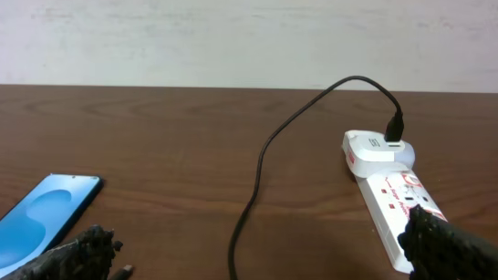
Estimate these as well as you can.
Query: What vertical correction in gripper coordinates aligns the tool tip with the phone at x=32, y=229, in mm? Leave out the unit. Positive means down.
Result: 134
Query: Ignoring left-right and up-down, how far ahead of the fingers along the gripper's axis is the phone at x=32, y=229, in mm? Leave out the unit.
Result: 156
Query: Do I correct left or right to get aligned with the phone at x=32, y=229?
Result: left
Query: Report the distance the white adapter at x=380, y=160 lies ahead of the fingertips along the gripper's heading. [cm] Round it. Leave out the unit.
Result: 22
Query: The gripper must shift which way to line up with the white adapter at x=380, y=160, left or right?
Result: right
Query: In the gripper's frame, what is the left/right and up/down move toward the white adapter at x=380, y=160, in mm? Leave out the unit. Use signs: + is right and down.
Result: (150, 91)
